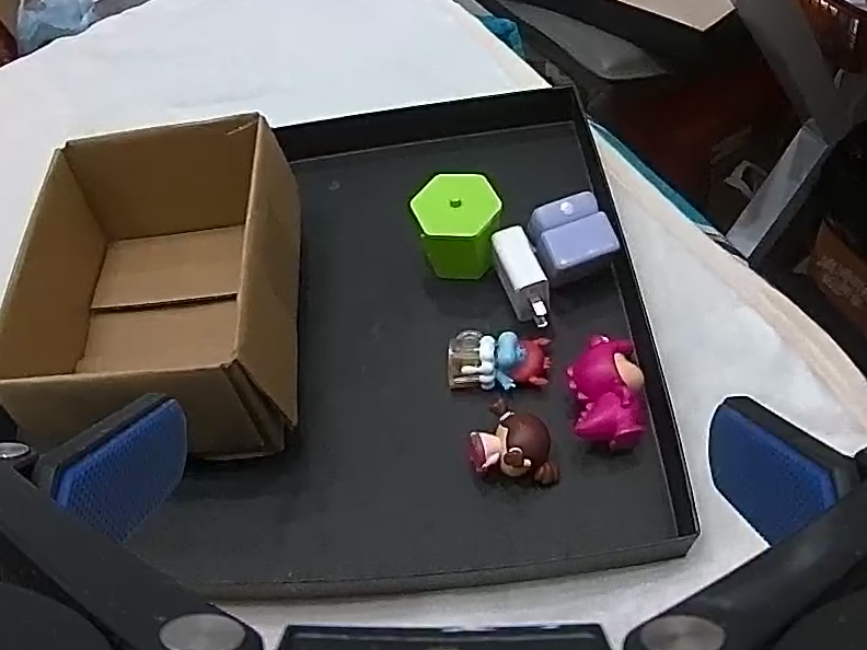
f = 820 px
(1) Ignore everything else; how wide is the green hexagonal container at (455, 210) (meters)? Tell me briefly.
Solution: 0.048 m or so.
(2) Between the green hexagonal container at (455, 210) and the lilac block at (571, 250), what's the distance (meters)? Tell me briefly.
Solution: Roughly 0.076 m in a straight line.
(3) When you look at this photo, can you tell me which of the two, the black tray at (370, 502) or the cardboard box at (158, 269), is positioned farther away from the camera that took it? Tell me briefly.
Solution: The cardboard box is the farther one.
